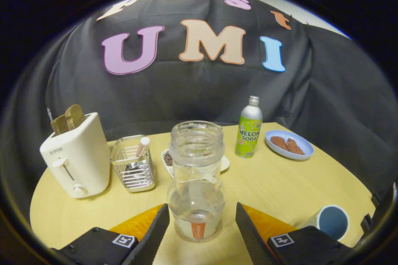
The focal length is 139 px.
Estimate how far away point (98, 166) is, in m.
0.221
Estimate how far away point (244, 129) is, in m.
0.347
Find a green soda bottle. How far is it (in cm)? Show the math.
Location: (249, 129)
Edges: (238, 125), (260, 129)
Apparent span = √((260 - 238)² + (129 - 125)²) = 22 px
Actual span ≈ 5.8 cm
Distance from the camera = focal length · actual span / apparent span = 139 · 5.8 / 22 = 36.6 cm
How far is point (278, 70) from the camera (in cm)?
58.5
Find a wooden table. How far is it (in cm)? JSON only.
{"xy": [284, 185], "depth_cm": 27.8}
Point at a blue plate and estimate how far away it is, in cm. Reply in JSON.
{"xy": [289, 144], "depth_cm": 42.8}
